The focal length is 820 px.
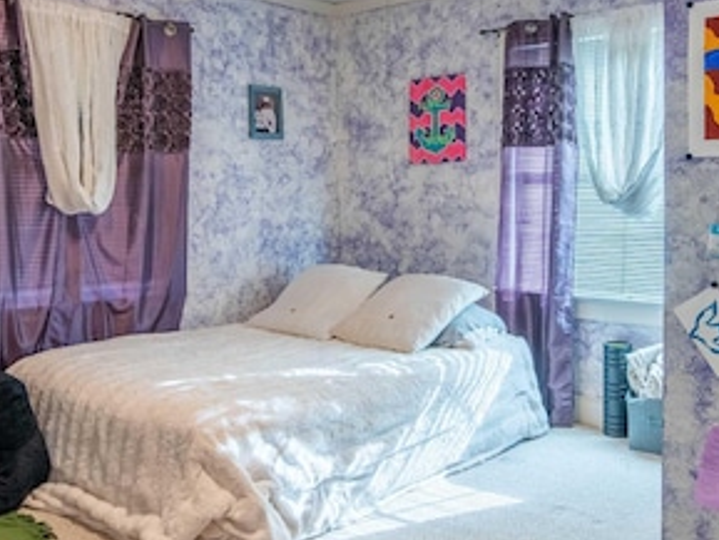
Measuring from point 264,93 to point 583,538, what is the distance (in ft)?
9.87

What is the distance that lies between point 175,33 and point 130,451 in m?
2.23

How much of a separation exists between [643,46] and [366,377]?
2.02 m

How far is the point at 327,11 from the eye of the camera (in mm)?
5052

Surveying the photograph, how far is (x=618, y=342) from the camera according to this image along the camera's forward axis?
4.05m

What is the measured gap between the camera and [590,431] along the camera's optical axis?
416 cm

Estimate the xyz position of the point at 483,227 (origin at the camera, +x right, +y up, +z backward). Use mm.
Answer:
(694, 238, -4441)

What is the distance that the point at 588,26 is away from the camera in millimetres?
3926

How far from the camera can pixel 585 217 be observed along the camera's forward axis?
164 inches

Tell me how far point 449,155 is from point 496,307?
35.3 inches

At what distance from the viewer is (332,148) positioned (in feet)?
17.0

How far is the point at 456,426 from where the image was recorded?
3.70 m

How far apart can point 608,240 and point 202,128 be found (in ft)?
7.34

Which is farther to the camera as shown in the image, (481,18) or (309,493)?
(481,18)

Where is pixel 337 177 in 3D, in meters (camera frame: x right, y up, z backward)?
(-0.13, 0.59, -5.21)

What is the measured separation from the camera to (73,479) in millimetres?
3319

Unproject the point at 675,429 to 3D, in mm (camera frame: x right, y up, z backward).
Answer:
(543, -271, -1374)

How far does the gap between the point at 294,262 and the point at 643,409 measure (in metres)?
2.24

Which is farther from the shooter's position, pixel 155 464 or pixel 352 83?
pixel 352 83

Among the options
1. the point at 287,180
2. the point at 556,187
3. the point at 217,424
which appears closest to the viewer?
the point at 217,424

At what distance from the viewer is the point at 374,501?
131 inches

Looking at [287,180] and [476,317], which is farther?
[287,180]

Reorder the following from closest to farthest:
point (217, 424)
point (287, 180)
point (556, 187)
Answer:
point (217, 424) → point (556, 187) → point (287, 180)
